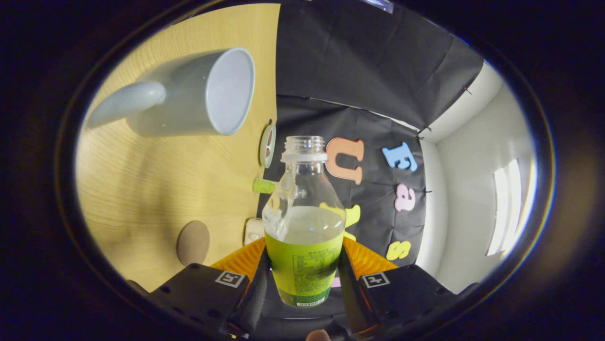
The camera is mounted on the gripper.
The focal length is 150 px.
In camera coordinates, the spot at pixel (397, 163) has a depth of 1.072 m.
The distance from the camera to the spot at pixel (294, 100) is 1.003 m.
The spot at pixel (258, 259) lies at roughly 0.093 m from the camera.
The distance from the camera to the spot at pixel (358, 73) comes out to 0.817 m.
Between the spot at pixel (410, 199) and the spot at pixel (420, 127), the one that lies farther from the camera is the spot at pixel (420, 127).
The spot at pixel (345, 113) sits 1.041 m from the camera.
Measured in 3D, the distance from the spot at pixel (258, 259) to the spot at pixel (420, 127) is 1.750 m.
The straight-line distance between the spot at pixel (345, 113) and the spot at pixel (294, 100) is 0.389 m.
